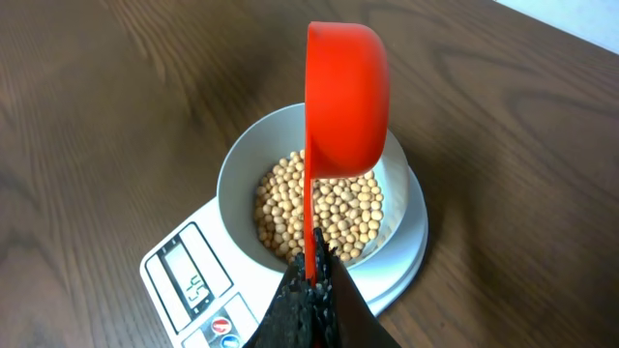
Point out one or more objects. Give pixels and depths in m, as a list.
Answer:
- scale [184,280]: 0.244 m
- bowl [232,184]: 0.212 m
- beans [329,215]: 0.217 m
- scoop [345,97]: 0.121 m

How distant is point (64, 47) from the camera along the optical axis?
0.46 meters

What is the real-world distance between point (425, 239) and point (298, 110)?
0.421 feet

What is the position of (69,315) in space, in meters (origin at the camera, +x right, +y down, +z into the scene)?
(-0.201, 0.121, 0.263)

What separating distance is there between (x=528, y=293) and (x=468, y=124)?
0.15 m

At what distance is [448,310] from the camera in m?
0.22

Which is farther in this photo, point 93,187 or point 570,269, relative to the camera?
point 93,187

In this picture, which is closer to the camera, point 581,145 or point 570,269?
point 570,269

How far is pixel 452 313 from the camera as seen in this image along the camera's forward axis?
0.22 metres

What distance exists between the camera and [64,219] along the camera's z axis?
1.020 feet

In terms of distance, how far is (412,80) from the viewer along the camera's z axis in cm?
32.3

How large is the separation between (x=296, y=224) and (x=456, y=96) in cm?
20.9

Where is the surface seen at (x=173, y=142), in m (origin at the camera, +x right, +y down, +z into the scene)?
(-0.142, -0.032, 0.335)

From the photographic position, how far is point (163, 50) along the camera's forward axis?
41.4 centimetres

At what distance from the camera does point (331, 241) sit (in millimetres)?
210

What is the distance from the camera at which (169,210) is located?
0.30m

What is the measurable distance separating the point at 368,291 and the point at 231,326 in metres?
0.10

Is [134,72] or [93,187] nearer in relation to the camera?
[93,187]
